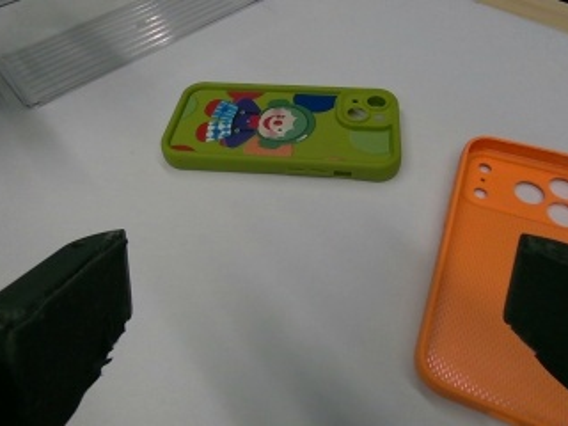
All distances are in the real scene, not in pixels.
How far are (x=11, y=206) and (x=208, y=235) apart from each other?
5.25 inches

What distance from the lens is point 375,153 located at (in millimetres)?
235

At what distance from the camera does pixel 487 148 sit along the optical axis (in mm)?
238

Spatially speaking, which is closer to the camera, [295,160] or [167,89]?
[295,160]

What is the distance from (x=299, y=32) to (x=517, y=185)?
221 millimetres

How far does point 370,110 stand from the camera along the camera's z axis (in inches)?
10.07

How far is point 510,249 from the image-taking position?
20.1 cm

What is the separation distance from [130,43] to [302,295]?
28.7 centimetres

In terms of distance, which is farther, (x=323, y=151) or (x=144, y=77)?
(x=144, y=77)

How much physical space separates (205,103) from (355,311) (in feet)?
0.574

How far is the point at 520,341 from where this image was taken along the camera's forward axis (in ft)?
0.569

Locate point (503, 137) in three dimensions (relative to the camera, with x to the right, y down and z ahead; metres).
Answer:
(0.142, -0.049, 0.252)

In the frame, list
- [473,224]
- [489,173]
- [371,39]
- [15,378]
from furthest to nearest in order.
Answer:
[371,39], [489,173], [473,224], [15,378]

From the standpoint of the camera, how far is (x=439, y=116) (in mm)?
267

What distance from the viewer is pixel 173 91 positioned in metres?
0.302

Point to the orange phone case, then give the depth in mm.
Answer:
(478, 283), 192 mm

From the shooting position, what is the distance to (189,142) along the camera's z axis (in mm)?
248

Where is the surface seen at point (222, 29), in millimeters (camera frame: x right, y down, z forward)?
(-56, -169, 352)
